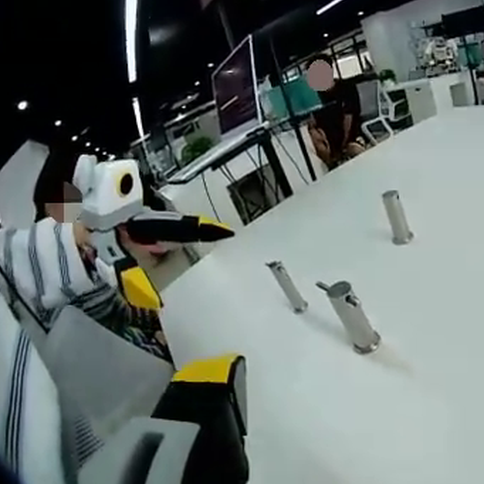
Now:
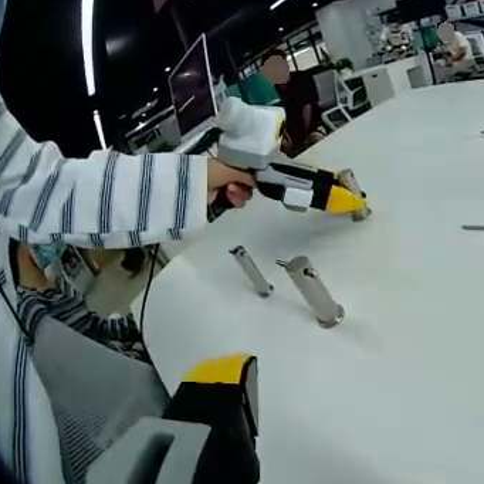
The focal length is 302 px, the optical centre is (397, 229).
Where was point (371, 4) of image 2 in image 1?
[416, 17]
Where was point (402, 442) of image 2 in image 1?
[427, 473]
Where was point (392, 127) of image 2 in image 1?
[436, 146]
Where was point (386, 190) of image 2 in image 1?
[428, 214]
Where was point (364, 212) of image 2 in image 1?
[405, 235]
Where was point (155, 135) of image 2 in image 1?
[193, 128]
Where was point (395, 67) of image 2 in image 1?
[438, 82]
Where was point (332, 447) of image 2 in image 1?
[357, 472]
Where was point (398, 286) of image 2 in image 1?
[436, 317]
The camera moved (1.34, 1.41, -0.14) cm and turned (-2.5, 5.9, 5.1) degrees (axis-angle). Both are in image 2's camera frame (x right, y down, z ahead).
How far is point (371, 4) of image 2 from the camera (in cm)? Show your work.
Same point in image 1: (416, 17)
Lens distortion: too large to triangulate
Depth ≈ 470.9 cm
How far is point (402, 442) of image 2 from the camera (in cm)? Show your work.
Same point in image 1: (427, 473)
Lens distortion: too large to triangulate
Depth ≈ 14.8 cm
